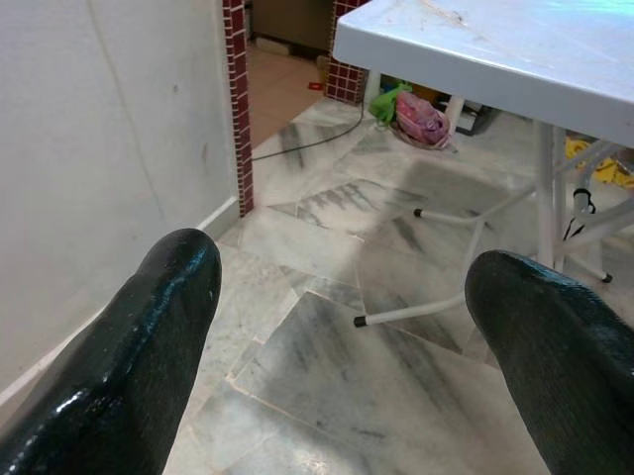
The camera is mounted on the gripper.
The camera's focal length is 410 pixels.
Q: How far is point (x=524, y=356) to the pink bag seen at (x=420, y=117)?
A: A straight line from point (x=524, y=356) to the pink bag seen at (x=420, y=117) would be 1668 millimetres long.
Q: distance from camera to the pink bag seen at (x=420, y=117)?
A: The depth of the pink bag seen at (x=420, y=117) is 1626 millimetres.
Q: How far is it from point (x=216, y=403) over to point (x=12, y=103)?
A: The distance from point (x=216, y=403) to point (x=12, y=103) is 684 millimetres.
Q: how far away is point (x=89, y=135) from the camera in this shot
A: Looking through the camera, point (x=89, y=135) is about 741 millimetres away.
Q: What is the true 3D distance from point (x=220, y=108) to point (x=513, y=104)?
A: The direct distance between point (x=220, y=108) and point (x=513, y=104) works out to 797 millimetres.
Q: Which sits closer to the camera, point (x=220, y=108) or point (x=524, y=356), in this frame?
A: When point (x=220, y=108) and point (x=524, y=356) are compared by distance to the camera, the closer is point (x=524, y=356).
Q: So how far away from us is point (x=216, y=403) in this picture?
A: The depth of point (x=216, y=403) is 888 millimetres.
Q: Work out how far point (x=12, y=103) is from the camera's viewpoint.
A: The camera is separated from point (x=12, y=103) by 610 millimetres.
